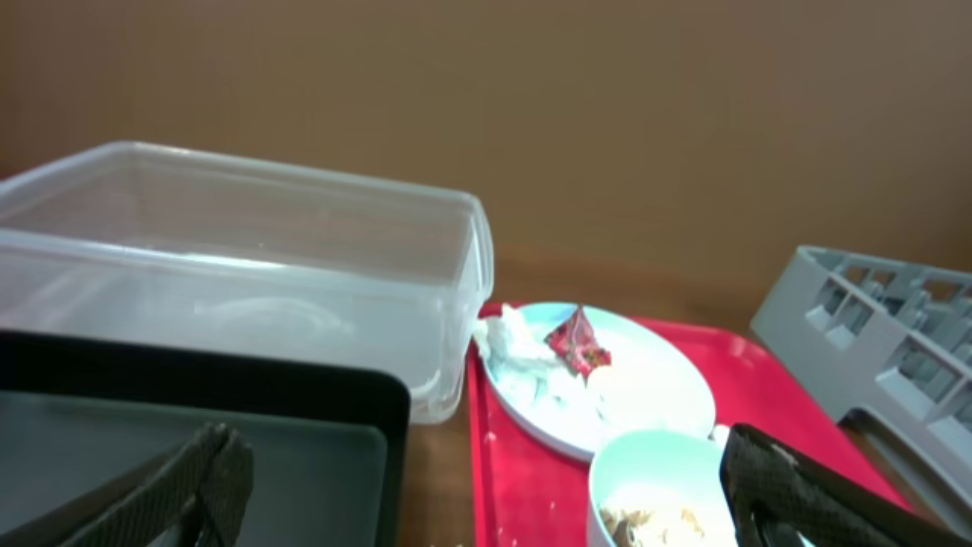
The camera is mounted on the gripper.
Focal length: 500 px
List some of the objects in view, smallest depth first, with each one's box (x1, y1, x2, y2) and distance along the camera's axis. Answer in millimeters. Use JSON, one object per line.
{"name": "red tray", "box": [468, 318, 908, 547], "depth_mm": 299}
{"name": "white bowl", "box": [588, 430, 737, 547], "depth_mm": 302}
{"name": "black plastic bin", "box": [0, 333, 410, 547], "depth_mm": 306}
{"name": "crumpled white napkin", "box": [472, 304, 585, 400], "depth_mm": 362}
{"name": "red wrapper", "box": [545, 305, 611, 378], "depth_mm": 383}
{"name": "white plate", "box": [484, 302, 715, 462], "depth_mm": 384}
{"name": "gray plastic rack", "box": [752, 246, 972, 538], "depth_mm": 391}
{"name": "clear plastic container", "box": [0, 143, 494, 422], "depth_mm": 430}

